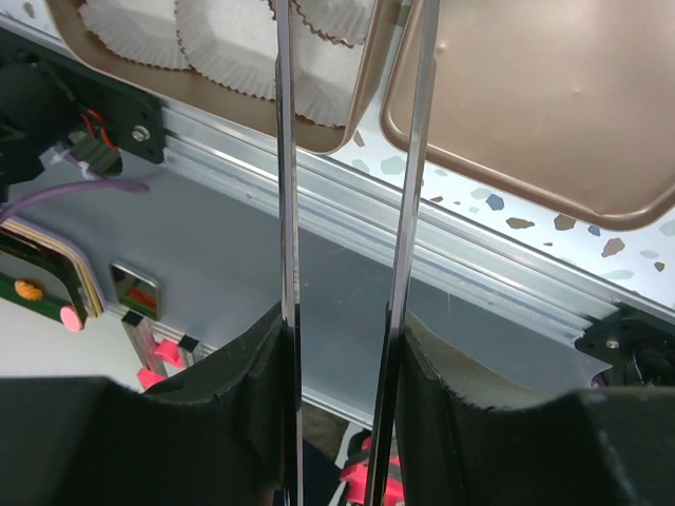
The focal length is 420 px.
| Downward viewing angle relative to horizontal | 37 degrees |
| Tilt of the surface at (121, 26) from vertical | 26 degrees |
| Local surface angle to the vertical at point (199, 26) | 35 degrees |
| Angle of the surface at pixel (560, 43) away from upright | 88 degrees |
